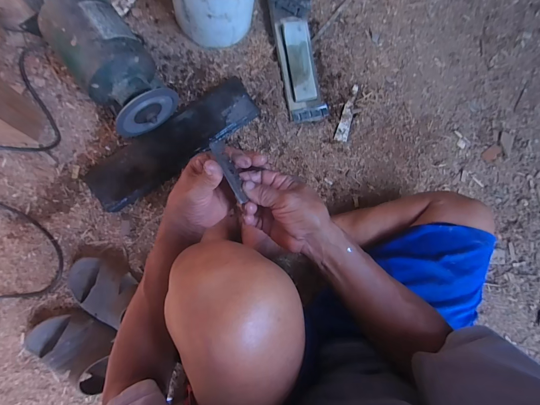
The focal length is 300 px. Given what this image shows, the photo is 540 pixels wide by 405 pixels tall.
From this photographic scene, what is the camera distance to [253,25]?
0.70 metres

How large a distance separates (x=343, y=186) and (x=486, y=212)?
27.6 centimetres

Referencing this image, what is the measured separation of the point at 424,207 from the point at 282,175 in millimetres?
320

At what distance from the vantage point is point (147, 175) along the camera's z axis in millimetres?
615

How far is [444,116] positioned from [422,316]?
580mm

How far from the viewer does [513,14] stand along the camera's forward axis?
0.79 meters

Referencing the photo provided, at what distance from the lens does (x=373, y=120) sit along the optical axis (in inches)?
28.19

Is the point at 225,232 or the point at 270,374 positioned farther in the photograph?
the point at 225,232

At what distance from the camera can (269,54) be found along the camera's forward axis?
2.268ft

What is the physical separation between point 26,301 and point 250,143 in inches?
22.78

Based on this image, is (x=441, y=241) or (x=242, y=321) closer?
(x=242, y=321)

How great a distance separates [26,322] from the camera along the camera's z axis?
2.011 feet

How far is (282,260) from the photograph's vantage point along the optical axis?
2.207ft

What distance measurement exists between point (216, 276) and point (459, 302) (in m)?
0.45

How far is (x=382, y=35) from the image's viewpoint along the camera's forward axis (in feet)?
2.43

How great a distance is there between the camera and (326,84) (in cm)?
71.5

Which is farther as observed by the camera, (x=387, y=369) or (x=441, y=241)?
(x=441, y=241)

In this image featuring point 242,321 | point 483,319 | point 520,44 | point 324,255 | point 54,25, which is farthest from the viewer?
point 520,44

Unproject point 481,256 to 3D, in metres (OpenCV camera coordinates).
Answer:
(0.362, 0.093, 0.506)

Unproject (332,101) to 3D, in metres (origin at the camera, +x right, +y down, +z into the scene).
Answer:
(0.150, -0.244, 0.712)

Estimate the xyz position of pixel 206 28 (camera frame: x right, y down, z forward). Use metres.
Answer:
(-0.131, -0.358, 0.605)

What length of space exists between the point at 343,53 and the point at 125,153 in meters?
0.56

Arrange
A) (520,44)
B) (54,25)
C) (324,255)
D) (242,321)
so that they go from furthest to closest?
(520,44)
(54,25)
(324,255)
(242,321)
